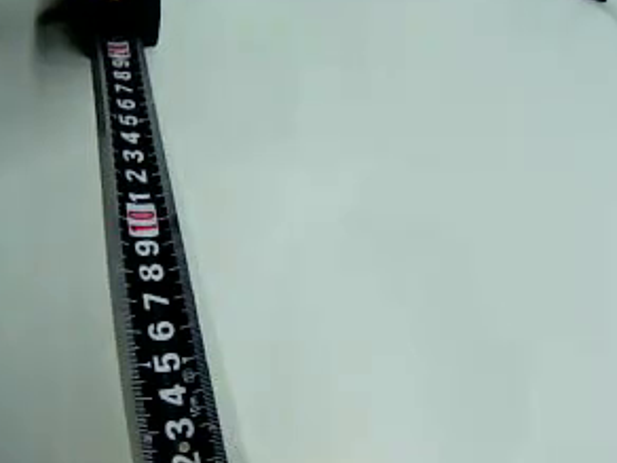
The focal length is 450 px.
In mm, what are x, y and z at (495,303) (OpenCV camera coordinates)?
(77, 26, 170)

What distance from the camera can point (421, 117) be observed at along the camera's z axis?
211 millimetres

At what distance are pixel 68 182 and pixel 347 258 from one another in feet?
0.37

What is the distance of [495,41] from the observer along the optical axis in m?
0.27

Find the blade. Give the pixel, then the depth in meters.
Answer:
[153, 297], 0.132 meters

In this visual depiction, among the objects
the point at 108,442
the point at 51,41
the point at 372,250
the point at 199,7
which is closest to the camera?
the point at 108,442

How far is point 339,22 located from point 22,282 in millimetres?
210

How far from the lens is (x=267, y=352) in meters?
0.14

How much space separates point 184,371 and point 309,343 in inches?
1.72

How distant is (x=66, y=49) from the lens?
0.20 meters

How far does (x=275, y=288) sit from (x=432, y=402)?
0.07m

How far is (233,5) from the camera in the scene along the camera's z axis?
0.759ft

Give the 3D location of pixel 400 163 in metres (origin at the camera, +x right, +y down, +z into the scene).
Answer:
(0.041, -0.029, 0.193)

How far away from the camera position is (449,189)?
0.19 metres

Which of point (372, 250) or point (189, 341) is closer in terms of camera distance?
point (189, 341)

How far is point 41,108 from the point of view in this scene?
174 millimetres

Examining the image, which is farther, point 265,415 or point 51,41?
point 51,41

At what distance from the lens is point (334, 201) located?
0.18 m
